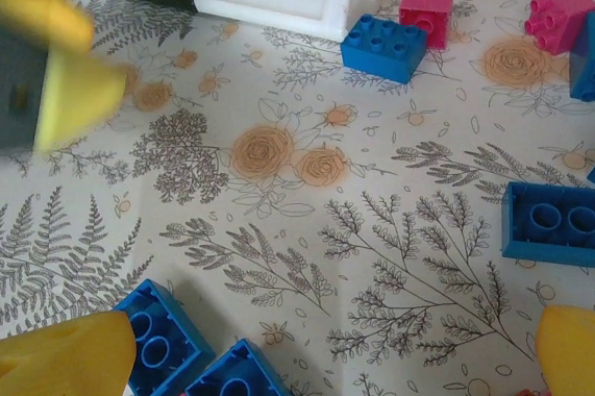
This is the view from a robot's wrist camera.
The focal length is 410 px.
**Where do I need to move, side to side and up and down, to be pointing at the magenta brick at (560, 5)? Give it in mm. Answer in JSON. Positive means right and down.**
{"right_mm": 135, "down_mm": -62}

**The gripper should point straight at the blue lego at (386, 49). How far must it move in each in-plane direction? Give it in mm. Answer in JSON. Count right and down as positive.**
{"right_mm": 36, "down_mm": -35}

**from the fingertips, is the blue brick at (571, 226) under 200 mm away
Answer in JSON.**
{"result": true}

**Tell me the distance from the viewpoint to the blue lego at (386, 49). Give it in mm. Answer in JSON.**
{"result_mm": 257}

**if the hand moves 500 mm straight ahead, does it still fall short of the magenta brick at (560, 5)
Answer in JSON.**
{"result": false}

